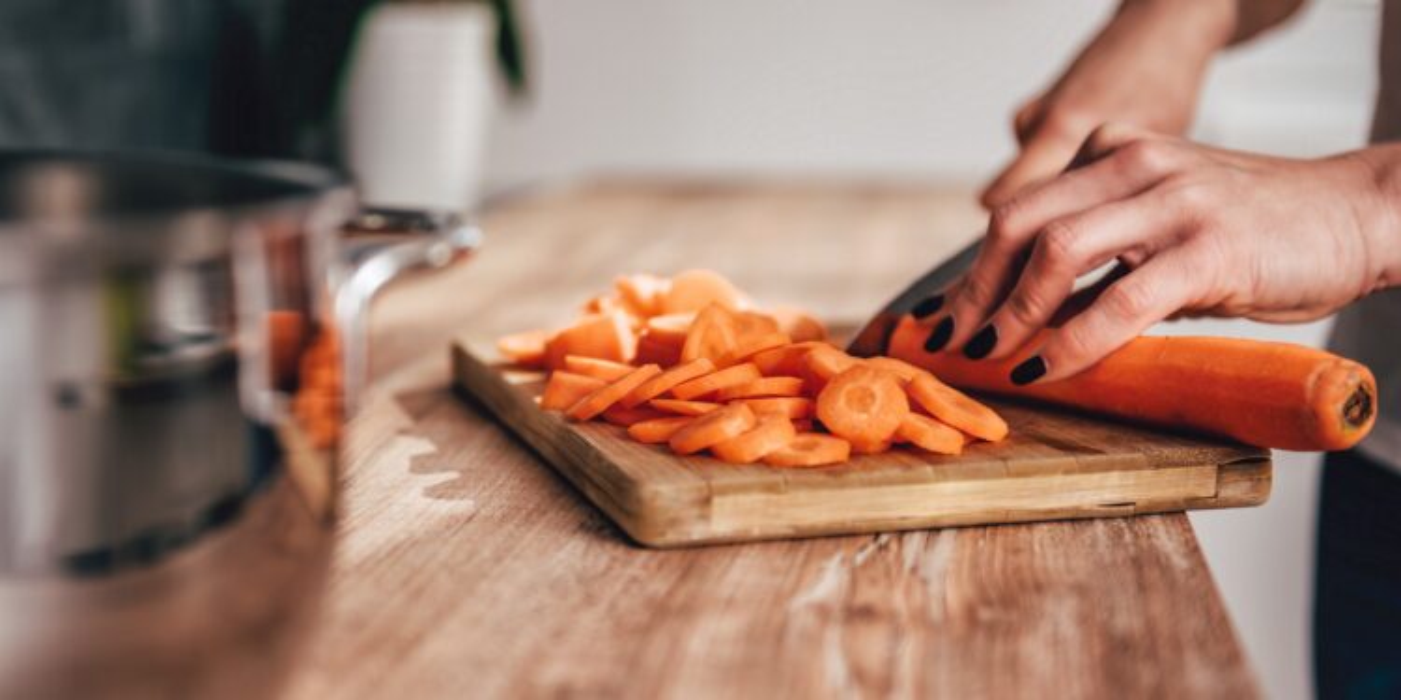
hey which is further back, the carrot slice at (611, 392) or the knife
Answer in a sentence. The knife is more distant.
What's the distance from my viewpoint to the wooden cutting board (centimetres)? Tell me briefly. Maybe 71 cm.
